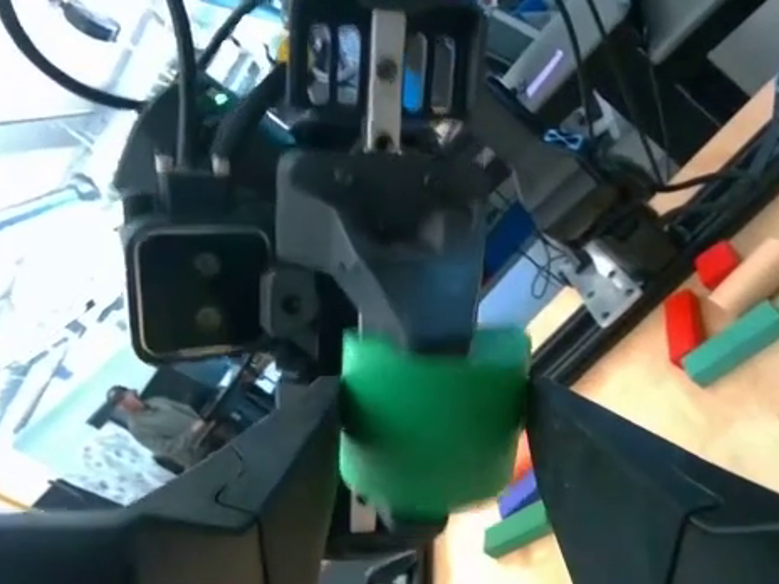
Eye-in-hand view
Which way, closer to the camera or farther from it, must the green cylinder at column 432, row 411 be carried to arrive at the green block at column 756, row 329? farther
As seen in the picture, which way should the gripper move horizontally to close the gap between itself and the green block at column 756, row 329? right
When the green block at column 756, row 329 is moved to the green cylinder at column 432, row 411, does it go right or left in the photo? left
